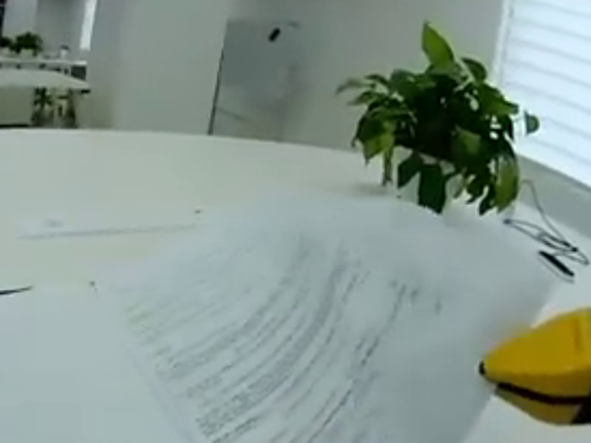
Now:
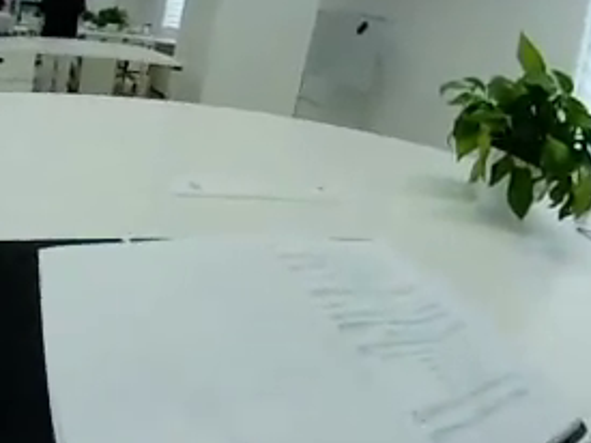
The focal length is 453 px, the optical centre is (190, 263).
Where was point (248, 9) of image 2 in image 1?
[156, 26]
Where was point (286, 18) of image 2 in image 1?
[196, 32]
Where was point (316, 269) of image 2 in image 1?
[166, 311]
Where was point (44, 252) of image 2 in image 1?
out of view
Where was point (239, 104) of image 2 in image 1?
[152, 122]
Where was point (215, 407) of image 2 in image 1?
out of view
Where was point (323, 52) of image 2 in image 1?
[236, 63]
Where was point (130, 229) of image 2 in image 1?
out of view
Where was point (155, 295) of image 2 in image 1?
out of view
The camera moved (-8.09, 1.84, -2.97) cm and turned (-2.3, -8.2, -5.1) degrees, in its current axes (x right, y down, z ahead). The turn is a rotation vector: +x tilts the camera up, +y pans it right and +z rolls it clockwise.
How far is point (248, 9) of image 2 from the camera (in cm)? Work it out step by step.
Same point in image 1: (156, 26)
Lens distortion: too large to triangulate
Estimated depth: about 251.6 cm
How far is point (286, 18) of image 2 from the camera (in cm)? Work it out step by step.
Same point in image 1: (196, 32)
Lens distortion: too large to triangulate
Estimated depth: about 263.9 cm
